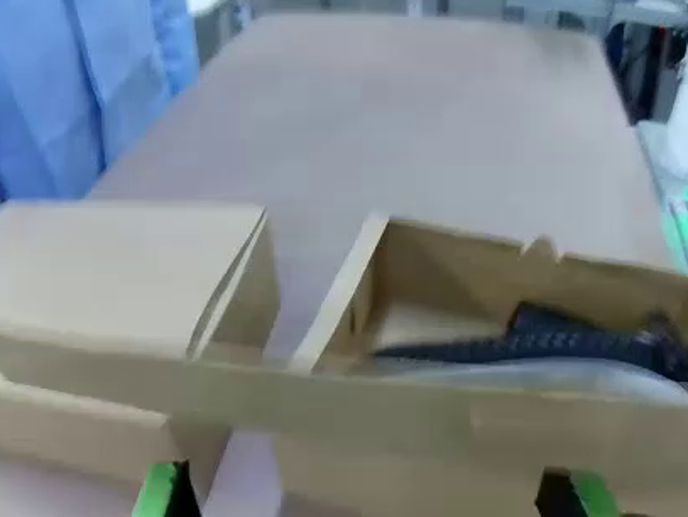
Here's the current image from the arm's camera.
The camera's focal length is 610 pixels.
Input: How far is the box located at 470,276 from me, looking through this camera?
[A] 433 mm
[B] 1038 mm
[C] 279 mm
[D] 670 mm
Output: A
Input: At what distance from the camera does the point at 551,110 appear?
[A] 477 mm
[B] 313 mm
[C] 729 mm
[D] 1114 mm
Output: C
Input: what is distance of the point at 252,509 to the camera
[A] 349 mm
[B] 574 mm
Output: A
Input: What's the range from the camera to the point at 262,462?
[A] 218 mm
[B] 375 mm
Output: B
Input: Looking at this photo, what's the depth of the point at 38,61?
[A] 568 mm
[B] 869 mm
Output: A
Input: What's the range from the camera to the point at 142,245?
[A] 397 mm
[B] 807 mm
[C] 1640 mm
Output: A
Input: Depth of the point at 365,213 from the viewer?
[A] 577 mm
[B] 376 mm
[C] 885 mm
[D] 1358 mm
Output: A
